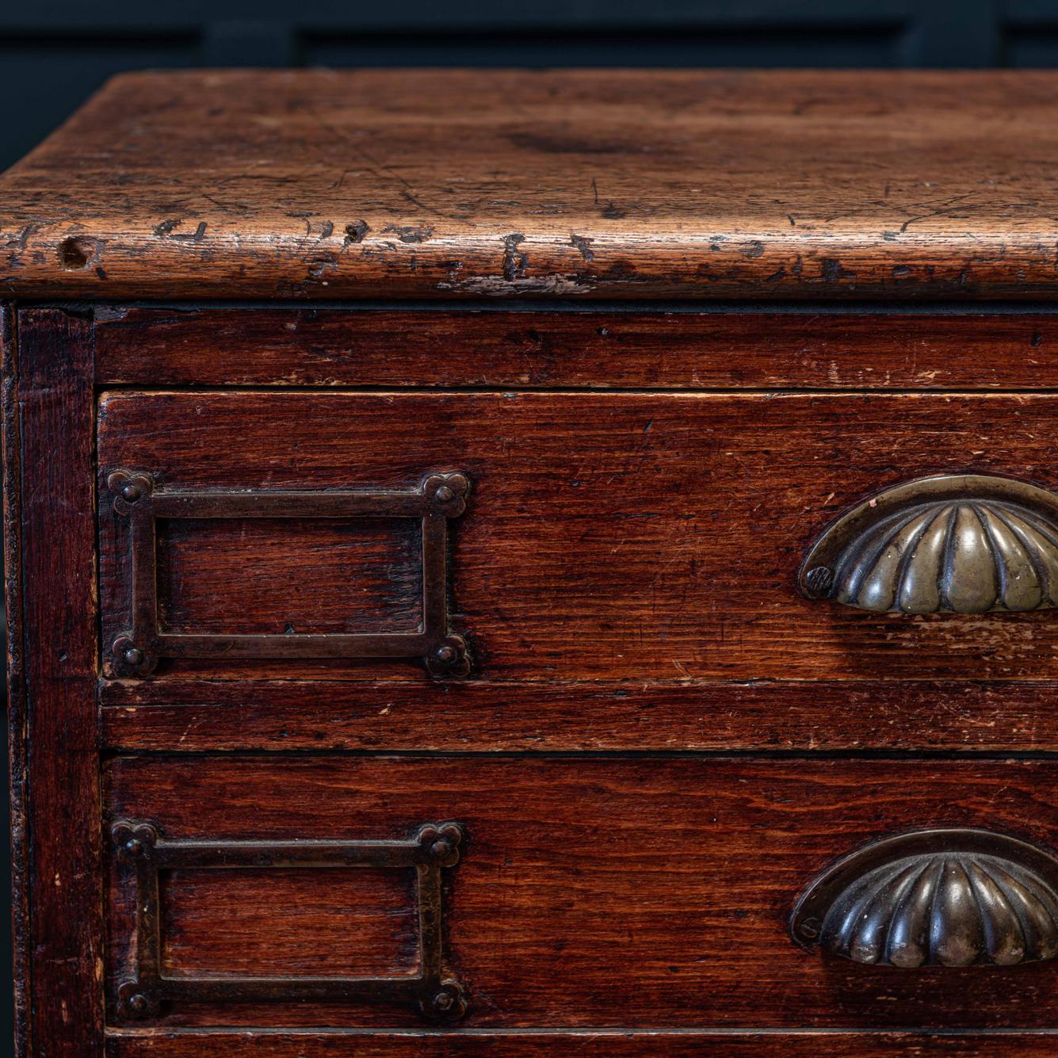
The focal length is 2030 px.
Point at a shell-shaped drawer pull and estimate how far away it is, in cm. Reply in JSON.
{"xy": [960, 550], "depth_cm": 53.5}
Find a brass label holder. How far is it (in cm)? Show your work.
Pixel: (287, 506)
Opposite edges: (131, 575), (445, 572)
Apparent size = √((445 - 131)² + (575 - 572)²) = 314 px
Actual size ≈ 8.5 cm
Depth = focal length × actual size / apparent size = 2030 × 8.5 / 314 = 55.0 cm
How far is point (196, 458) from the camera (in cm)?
54.8
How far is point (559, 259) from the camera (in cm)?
52.8
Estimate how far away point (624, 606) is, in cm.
56.0
